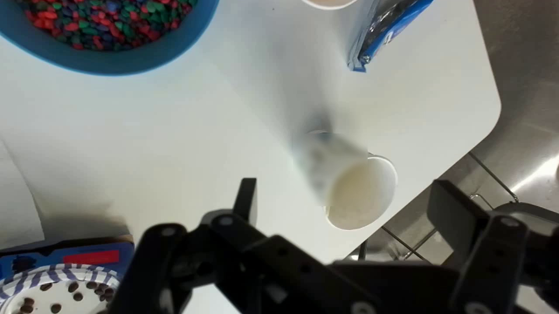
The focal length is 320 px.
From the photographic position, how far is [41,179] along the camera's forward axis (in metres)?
0.325

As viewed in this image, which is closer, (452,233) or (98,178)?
(452,233)

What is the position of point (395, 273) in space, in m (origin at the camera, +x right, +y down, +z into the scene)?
(0.032, 0.033, 0.092)

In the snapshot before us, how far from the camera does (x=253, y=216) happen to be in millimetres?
135

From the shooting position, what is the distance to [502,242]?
0.098 m

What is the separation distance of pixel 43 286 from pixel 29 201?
0.088 metres

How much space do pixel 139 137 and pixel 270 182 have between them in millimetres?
169

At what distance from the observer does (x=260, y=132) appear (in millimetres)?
392

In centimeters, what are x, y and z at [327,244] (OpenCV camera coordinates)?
(7.4, 14.1, 52.0)

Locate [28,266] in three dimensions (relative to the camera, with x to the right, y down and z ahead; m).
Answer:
(-0.241, 0.103, 0.305)

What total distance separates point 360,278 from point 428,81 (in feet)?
1.418

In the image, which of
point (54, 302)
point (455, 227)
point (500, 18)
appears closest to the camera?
point (455, 227)

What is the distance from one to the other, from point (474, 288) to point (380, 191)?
0.943 feet

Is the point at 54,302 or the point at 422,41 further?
the point at 422,41

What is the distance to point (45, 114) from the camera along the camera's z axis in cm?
30.2

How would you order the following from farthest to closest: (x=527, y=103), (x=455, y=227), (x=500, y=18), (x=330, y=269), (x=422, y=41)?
(x=527, y=103) → (x=500, y=18) → (x=422, y=41) → (x=455, y=227) → (x=330, y=269)

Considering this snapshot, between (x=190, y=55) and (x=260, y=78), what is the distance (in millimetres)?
79

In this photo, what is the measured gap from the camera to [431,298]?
8.3 cm

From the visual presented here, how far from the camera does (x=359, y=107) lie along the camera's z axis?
1.406ft

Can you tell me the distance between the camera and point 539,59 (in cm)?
164.0

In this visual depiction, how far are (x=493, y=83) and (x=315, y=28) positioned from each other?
32.4 centimetres

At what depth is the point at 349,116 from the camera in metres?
0.429

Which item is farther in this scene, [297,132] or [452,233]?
[297,132]
